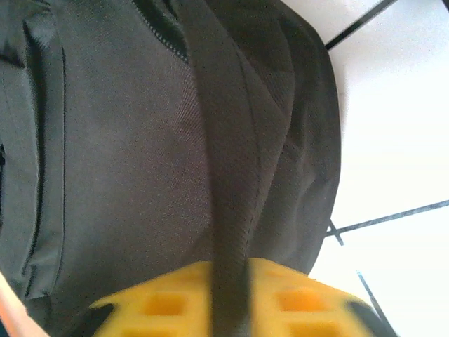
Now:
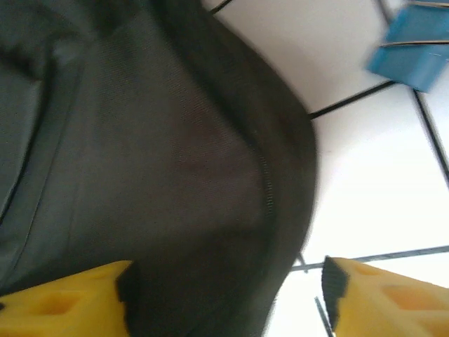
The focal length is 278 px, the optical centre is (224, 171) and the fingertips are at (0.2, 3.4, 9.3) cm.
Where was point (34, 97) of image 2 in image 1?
[26, 86]
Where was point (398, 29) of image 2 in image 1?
out of view
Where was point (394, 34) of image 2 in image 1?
out of view
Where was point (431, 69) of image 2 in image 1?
out of view
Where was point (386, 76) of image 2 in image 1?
out of view
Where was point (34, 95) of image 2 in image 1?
[25, 83]
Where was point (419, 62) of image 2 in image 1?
out of view
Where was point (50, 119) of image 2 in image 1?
[51, 105]
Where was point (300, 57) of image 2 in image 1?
out of view
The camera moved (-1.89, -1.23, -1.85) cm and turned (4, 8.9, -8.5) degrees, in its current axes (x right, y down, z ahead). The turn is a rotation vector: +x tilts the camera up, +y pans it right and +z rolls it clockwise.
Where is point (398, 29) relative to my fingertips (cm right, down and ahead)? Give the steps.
Match in image 1: out of view, so can't triangulate
Depth by eye ~ 14.0 cm
Right of the camera ~ 8.9 cm
Down from the camera ~ -7.3 cm
From the fingertips = (right, down, depth) - fingertips = (8.9, -7.3, 14.0) - (0.2, 3.4, 9.3) = (8.7, -10.7, 4.7) cm
Between the fingers? no
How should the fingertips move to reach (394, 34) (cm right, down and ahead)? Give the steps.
Match in image 1: out of view, so can't triangulate
Depth by eye ~ 14.1 cm
Right of the camera ~ 8.8 cm
Down from the camera ~ -7.1 cm
From the fingertips = (right, down, depth) - fingertips = (8.8, -7.1, 14.1) - (0.2, 3.4, 9.3) = (8.6, -10.5, 4.8) cm
Between the fingers? no
